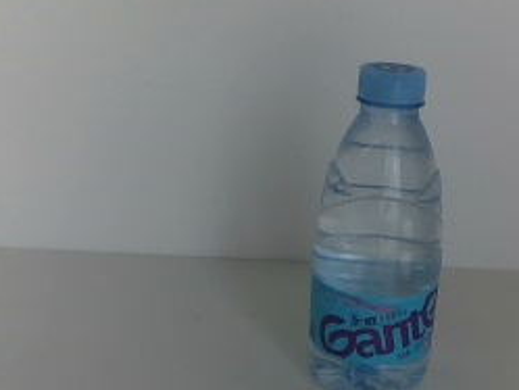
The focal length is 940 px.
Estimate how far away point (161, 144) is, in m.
0.624
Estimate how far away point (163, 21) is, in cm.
58.8
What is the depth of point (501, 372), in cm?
55.1
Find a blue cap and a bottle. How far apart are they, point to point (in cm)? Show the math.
Blue cap: at (390, 80), depth: about 45.9 cm
Bottle: at (380, 213), depth: about 47.0 cm
Gap in the image plane: about 6.4 cm
Depth gap = 47.0 - 45.9 = 1.1 cm
Distance = sqrt(gap in the image plane^2 + depth gap^2) = sqrt(6.4^2 + 1.1^2) = 6.5 cm
